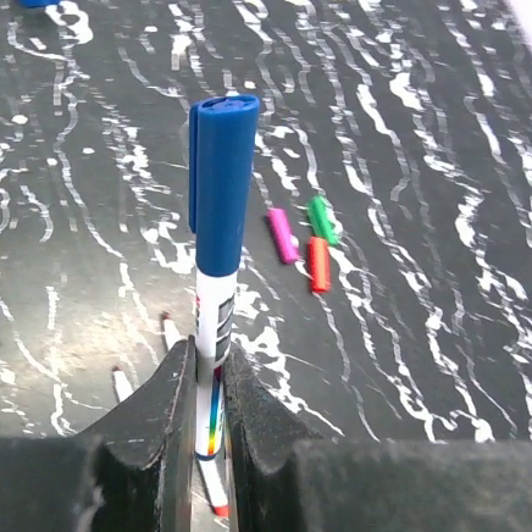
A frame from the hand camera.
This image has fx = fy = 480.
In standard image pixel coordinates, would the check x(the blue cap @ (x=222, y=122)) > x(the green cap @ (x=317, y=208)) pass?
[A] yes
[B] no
[B]
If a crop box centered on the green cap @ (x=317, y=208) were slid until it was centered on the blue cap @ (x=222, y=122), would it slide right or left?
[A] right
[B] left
[B]
